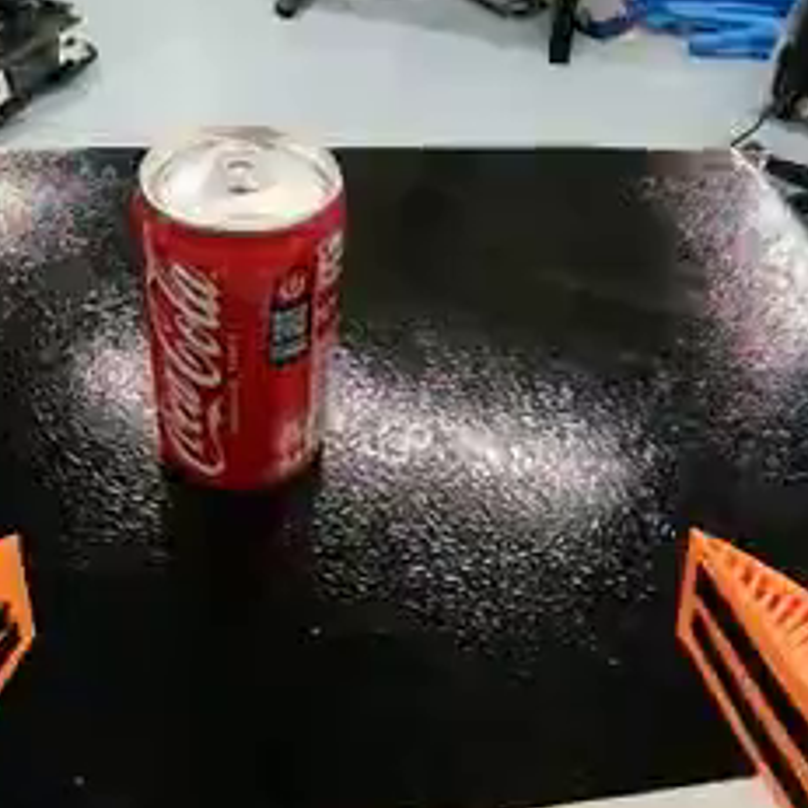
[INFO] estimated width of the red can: 0.05m
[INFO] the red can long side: 0.11m
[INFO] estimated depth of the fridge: 0.24m
